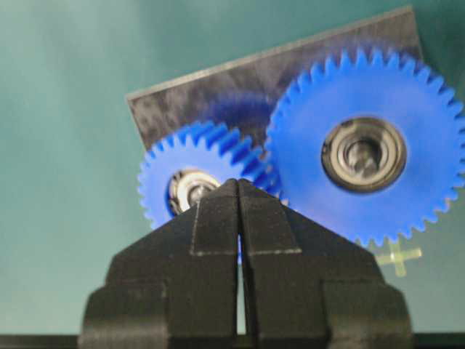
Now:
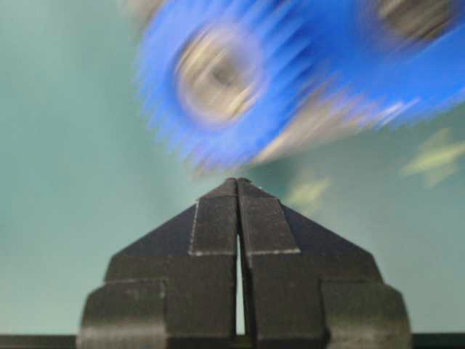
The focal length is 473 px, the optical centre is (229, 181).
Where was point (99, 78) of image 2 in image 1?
[104, 157]
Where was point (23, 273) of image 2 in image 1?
[18, 317]
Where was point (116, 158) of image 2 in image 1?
[113, 226]
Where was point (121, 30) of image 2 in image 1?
[128, 119]
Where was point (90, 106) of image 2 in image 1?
[94, 180]
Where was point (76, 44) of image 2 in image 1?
[86, 127]
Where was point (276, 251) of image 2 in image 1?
on the gripper
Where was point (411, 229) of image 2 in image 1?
hidden
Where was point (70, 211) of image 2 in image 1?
[66, 268]
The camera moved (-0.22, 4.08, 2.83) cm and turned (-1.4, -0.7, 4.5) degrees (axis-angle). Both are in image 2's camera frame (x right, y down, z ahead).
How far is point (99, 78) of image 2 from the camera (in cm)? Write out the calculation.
Match in image 1: (104, 157)
Lens distortion: small
With the camera's turn undone = (104, 157) rotated by (1.4, 0.7, -4.5) degrees = (108, 155)
Disparity in y = 155 - 78 = 77 px
Pixels from centre = 155 - 181 = -26 px
Depth = (focal length × move down - pixels from centre × move ahead) / disparity = (473 × 4.08 - (-26) × 2.83) / 77 = (1929.84 - (-73.58)) / 77 = 2003.42 / 77 = 26.0 cm
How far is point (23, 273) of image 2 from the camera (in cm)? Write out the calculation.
Match in image 1: (18, 317)
Lens distortion: small
With the camera's turn undone = (18, 317) rotated by (1.4, 0.7, -4.5) degrees = (37, 320)
Disparity in y = 320 - 273 = 47 px
Pixels from centre = 320 - 181 = 139 px
Depth = (focal length × move down - pixels from centre × move ahead) / disparity = (473 × 4.08 - 139 × 2.83) / 47 = (1929.84 - 393.37) / 47 = 1536.47 / 47 = 32.7 cm
